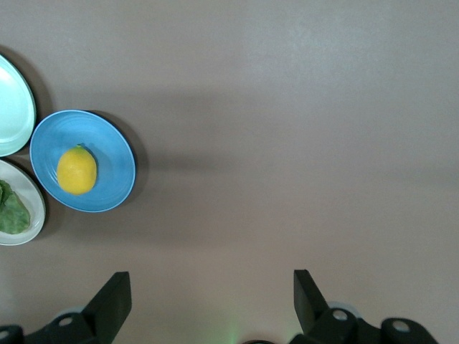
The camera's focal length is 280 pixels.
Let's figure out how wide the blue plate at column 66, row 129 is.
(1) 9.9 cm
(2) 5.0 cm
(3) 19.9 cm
3

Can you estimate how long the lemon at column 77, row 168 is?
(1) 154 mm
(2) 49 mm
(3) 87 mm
3

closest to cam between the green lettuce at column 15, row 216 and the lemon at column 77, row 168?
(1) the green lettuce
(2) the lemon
2

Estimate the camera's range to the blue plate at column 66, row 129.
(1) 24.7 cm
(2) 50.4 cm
2

